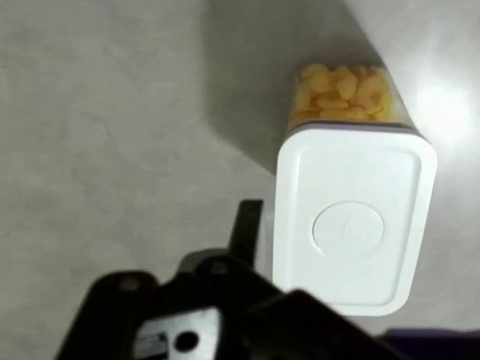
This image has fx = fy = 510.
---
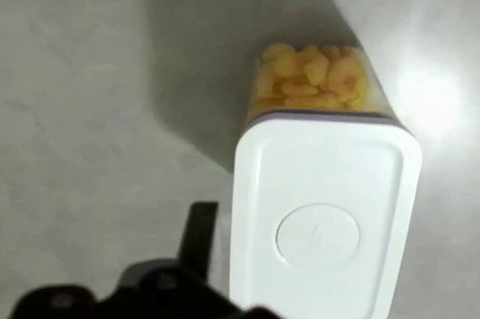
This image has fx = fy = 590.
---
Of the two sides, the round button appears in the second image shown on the right.
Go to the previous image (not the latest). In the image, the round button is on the right.
